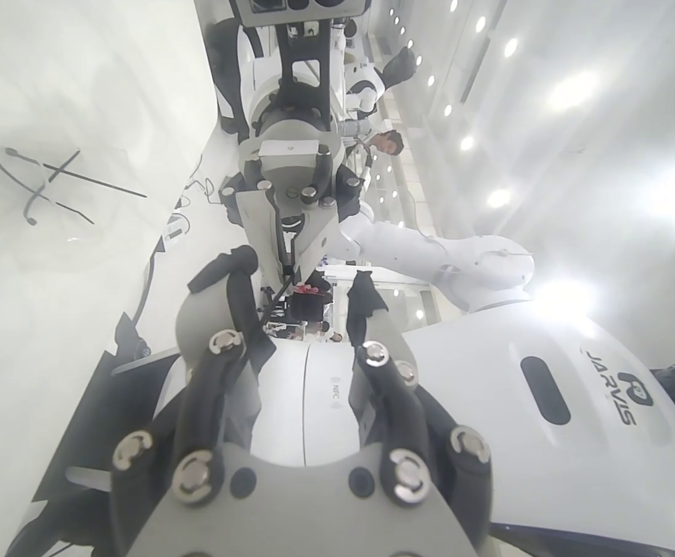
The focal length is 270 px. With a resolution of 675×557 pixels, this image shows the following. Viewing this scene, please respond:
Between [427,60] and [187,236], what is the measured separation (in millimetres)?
6117

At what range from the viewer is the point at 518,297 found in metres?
0.477

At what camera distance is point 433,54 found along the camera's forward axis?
5543mm

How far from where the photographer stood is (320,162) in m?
0.190

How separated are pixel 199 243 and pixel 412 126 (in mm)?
5896

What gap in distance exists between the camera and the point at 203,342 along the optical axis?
0.304 ft

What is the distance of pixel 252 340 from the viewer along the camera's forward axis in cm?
9.9

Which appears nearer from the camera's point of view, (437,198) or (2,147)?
(2,147)

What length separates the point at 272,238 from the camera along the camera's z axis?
0.169m

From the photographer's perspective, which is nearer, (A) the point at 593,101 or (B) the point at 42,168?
(B) the point at 42,168

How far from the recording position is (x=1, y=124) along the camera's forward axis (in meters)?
0.176

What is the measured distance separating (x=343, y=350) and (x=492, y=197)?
5232 mm

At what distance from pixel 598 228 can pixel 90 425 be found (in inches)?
185.85

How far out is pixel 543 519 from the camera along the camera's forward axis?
0.910 feet

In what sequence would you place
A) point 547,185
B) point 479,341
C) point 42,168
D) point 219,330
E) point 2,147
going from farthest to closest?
point 547,185 → point 479,341 → point 42,168 → point 2,147 → point 219,330

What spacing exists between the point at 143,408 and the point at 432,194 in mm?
6083

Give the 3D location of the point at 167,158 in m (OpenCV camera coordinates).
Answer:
(-0.252, -0.176, 0.384)

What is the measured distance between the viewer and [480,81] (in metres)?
4.902

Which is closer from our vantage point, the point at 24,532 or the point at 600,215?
the point at 24,532

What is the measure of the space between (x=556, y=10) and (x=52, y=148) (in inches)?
220.74

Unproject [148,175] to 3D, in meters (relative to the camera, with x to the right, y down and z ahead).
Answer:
(-0.251, -0.135, 0.343)

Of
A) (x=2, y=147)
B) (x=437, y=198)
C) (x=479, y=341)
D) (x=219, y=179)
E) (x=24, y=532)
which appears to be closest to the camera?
(x=2, y=147)

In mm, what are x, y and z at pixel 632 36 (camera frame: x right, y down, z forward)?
(2929, -2422, 3182)
